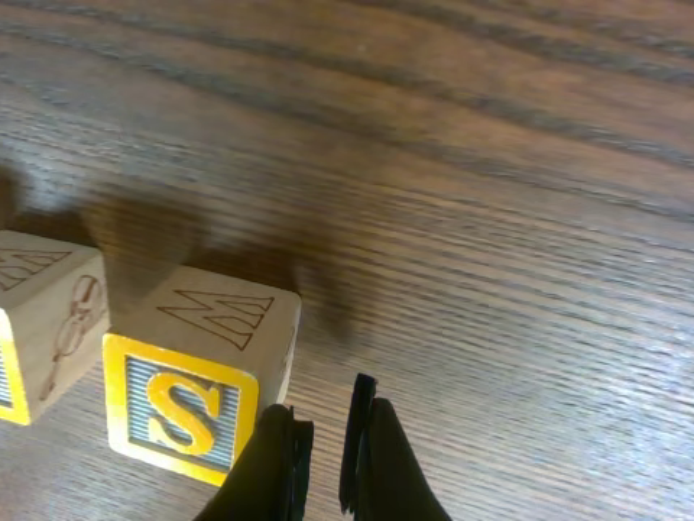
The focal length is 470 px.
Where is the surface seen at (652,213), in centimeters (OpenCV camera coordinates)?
(5.4, -0.8, 8.9)

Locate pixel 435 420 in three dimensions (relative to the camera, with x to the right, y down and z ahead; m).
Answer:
(0.021, 0.038, 0.114)

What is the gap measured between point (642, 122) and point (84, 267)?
115mm

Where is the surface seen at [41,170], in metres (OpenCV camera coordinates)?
(-0.072, -0.021, 0.104)

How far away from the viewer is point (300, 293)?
10.6cm

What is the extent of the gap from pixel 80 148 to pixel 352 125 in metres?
0.06

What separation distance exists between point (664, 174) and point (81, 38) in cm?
11.3

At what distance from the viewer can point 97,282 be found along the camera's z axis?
109mm

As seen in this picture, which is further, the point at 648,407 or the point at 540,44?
the point at 648,407

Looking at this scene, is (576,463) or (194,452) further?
(576,463)

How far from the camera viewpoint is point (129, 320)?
0.280 feet

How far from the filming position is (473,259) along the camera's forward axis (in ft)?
0.32

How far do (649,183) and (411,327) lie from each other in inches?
2.01

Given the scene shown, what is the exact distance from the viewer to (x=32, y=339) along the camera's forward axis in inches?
3.54

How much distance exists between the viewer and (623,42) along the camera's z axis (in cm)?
7.9

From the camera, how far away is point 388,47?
84 mm

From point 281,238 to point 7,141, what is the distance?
0.07 metres

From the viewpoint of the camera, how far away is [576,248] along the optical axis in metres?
0.09

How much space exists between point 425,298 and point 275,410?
0.129 ft

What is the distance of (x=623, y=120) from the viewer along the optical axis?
0.273ft
